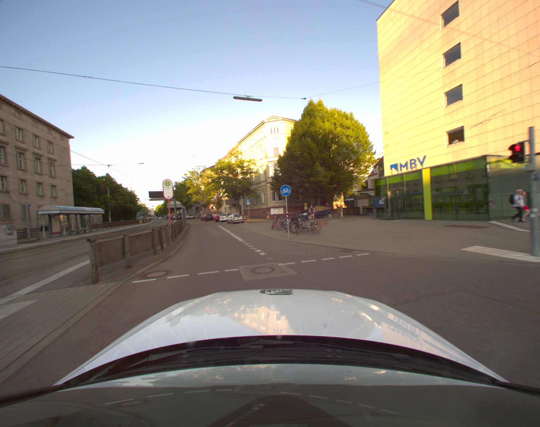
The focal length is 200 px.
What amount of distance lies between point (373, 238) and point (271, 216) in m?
23.4

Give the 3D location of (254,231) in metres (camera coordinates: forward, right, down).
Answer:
(16.44, -1.57, 1.54)

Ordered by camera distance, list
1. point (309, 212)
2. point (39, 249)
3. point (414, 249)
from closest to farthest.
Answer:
1. point (414, 249)
2. point (39, 249)
3. point (309, 212)

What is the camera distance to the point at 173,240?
11.1 meters

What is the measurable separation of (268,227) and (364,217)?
41.1 feet

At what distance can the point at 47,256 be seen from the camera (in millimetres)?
10166

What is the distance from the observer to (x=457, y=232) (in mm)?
9275

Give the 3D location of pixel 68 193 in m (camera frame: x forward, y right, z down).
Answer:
(43.15, -43.90, -3.94)

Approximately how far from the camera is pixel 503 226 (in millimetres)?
9889

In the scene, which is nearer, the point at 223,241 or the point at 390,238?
the point at 390,238

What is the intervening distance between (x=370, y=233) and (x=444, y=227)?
3.74 m

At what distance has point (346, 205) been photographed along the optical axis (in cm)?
4123

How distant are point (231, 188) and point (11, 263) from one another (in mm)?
24106

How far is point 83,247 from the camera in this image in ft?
42.1

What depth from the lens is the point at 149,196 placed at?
14.6m

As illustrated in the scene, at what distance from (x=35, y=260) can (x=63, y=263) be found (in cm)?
296

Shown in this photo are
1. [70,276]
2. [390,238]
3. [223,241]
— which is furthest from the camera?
[223,241]

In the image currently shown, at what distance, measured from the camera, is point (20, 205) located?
1255 inches

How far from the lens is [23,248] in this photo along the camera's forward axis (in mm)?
13183

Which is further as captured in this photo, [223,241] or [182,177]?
[182,177]

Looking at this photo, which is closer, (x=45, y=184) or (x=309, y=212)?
(x=309, y=212)

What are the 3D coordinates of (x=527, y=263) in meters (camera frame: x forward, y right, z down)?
(5.17, 6.50, 1.28)

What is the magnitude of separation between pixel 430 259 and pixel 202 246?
9.29m
